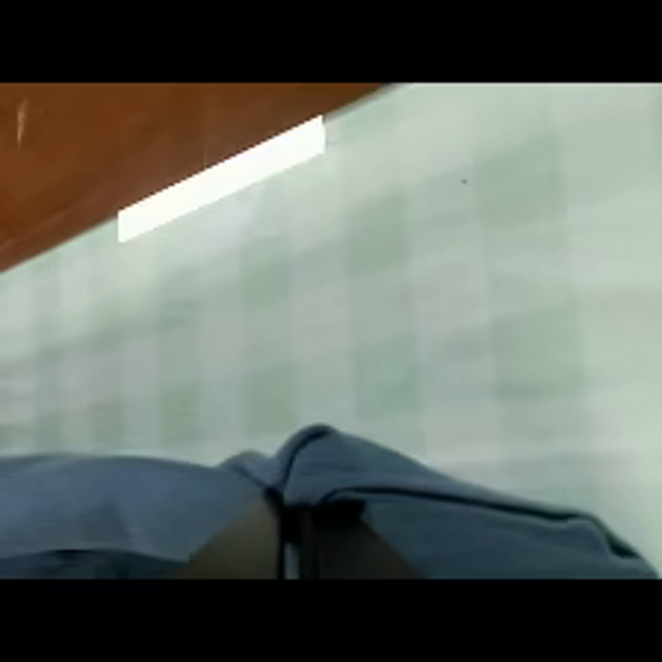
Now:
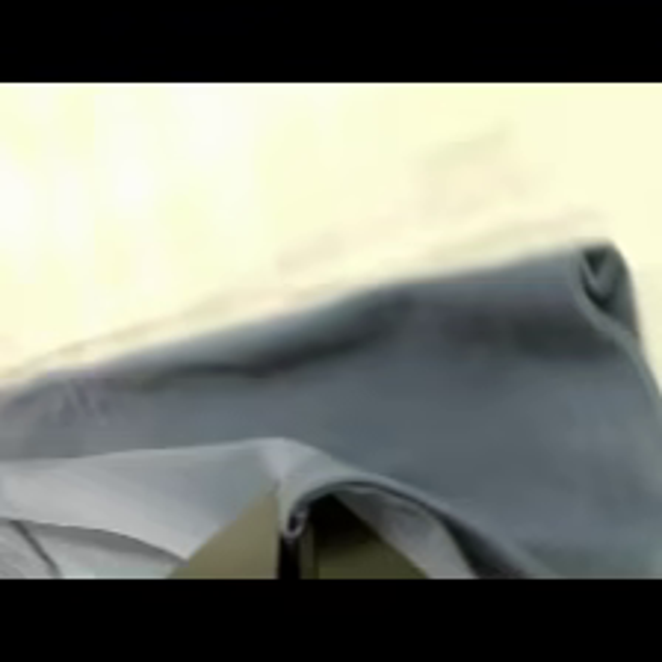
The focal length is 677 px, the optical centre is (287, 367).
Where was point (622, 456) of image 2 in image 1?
out of view
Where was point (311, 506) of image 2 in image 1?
on the gripper
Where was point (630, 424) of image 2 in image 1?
out of view
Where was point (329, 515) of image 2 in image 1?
on the gripper
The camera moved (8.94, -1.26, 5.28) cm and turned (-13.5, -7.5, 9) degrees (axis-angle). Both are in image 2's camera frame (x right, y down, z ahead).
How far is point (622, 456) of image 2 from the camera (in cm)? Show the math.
Match in image 1: out of view, so can't triangulate
Depth by eye ≈ 21.5 cm
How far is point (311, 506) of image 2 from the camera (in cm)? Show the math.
Match in image 1: it moves with the camera, so can't triangulate
Depth by eye ≈ 17.3 cm
